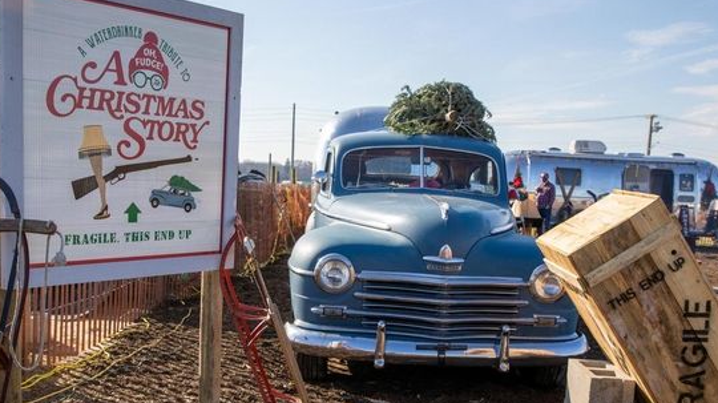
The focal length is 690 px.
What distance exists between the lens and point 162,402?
15.0 feet

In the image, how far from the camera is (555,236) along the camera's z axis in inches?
156

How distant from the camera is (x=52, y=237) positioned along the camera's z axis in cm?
303

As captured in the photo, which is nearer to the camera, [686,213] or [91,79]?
[91,79]

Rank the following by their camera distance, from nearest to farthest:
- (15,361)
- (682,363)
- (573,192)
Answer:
(15,361), (682,363), (573,192)

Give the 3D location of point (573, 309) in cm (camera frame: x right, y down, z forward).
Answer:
(155, 78, 506)

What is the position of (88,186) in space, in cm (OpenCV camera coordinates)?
(-126, -7, 315)

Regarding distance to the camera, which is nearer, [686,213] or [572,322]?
[572,322]

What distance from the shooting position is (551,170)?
2027cm

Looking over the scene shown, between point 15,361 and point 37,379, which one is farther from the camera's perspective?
point 37,379

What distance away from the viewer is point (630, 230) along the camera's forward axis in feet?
11.8

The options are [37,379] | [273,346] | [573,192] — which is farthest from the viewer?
[573,192]

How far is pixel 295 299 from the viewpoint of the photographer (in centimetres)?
503

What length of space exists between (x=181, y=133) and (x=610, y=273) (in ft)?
7.62

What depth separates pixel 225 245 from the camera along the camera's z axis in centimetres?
375

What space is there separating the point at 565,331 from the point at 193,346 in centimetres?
330

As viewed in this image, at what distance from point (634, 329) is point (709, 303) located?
0.40 m

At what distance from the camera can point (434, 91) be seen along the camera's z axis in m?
7.26

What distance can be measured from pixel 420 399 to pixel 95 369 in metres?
2.59

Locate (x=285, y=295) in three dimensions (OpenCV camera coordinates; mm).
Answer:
(-1014, 1295, 9350)

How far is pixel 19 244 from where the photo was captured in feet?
9.02

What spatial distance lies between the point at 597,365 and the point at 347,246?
1.83m

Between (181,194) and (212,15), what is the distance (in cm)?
96
